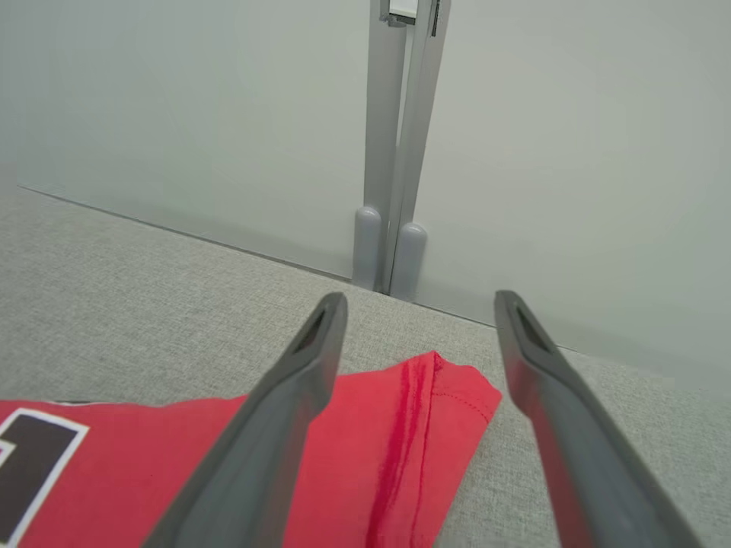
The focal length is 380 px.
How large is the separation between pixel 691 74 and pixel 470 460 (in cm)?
38.4

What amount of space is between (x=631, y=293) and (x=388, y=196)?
0.352 meters

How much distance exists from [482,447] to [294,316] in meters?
0.144

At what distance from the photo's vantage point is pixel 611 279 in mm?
466

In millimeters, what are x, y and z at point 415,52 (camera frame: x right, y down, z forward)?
(51, -227, 376)

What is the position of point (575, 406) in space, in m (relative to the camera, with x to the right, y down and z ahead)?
(0.039, 0.025, 0.067)

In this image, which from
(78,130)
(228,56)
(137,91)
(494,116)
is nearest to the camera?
(494,116)

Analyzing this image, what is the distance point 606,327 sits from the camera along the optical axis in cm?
51.8

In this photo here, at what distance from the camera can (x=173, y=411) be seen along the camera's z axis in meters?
0.200

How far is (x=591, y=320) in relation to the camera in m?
0.520

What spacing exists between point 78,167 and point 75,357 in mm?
615

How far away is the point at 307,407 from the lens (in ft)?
0.271

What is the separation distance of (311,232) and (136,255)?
320 millimetres

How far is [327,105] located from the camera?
455 mm

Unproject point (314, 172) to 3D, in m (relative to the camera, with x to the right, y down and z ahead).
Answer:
(-0.069, -0.140, 0.527)

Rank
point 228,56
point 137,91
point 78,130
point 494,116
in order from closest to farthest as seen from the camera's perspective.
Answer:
point 494,116 < point 228,56 < point 137,91 < point 78,130

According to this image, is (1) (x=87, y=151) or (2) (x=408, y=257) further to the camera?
(1) (x=87, y=151)

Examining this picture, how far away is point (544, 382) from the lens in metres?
0.073

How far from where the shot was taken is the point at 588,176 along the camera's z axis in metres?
0.393

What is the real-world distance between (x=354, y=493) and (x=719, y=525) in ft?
0.643

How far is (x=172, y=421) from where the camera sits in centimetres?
19.4

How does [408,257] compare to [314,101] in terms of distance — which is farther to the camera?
[408,257]

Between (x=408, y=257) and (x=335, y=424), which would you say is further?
(x=408, y=257)
